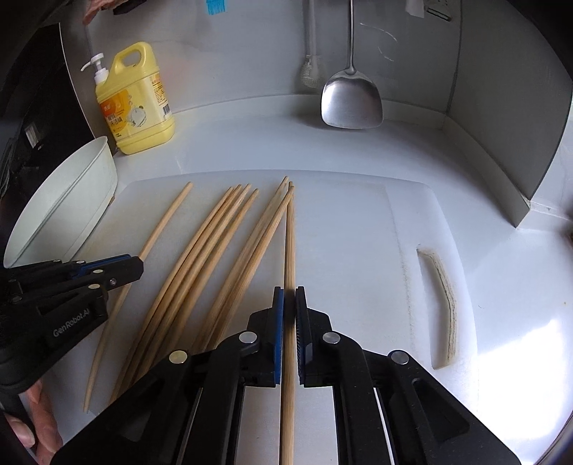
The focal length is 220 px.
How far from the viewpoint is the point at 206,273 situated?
0.499 feet

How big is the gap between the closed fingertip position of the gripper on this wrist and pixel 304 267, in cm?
3.4

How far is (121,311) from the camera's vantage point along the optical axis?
0.136 meters

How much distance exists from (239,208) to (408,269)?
0.151 meters

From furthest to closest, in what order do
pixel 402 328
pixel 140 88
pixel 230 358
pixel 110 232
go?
pixel 140 88, pixel 110 232, pixel 402 328, pixel 230 358

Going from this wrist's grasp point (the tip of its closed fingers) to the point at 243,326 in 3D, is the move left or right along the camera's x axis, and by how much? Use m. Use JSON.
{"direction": "left", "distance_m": 0.029}

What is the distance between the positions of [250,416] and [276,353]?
0.220 feet

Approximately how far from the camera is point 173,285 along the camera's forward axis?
14.6 centimetres

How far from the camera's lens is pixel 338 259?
0.156 m

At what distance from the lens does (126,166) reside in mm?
314

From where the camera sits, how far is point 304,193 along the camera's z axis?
0.653ft

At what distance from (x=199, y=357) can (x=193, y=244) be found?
0.392 feet

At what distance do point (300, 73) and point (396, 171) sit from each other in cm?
24.7

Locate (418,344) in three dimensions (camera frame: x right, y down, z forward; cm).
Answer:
(8.5, 6.5, 11.4)

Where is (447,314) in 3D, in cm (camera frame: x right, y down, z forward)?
(11.8, 5.2, 12.6)

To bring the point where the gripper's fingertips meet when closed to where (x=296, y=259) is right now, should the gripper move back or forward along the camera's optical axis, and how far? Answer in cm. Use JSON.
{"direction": "forward", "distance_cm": 2.9}

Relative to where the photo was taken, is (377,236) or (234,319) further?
(377,236)

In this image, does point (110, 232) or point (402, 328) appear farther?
point (110, 232)

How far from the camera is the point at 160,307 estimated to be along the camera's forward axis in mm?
135

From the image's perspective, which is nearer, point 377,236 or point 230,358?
point 230,358

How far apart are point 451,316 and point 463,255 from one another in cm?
7.2

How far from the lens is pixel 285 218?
0.598 feet

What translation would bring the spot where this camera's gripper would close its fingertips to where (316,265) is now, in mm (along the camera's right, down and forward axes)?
(19, -21, 25)

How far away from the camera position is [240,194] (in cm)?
20.6

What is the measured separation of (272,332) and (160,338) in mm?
94

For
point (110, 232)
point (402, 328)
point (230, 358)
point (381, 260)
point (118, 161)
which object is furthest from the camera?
point (118, 161)

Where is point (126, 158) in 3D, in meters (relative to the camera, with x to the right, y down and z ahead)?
(-0.330, -0.176, 0.339)
